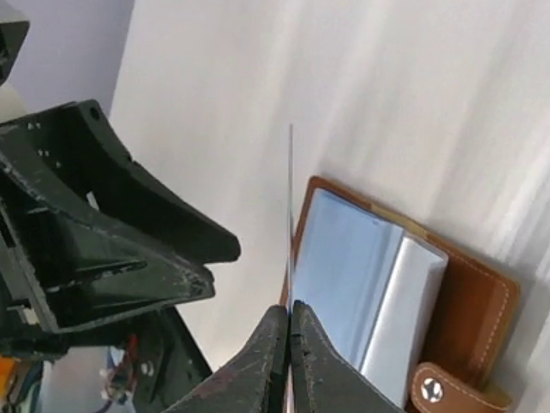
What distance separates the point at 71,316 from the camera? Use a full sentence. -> The camera sees the point at 71,316 at a depth of 0.269 m.
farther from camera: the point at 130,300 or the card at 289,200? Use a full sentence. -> Of the two, the point at 130,300 and the card at 289,200, the farther is the card at 289,200.
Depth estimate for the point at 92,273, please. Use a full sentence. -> The point at 92,273 is at a depth of 0.265 m.
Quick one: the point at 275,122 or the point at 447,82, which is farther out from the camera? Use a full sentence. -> Out of the point at 447,82 and the point at 275,122, the one further from the camera is the point at 275,122.
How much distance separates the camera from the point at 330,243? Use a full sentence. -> The distance from the camera to the point at 330,243 is 0.313 m.
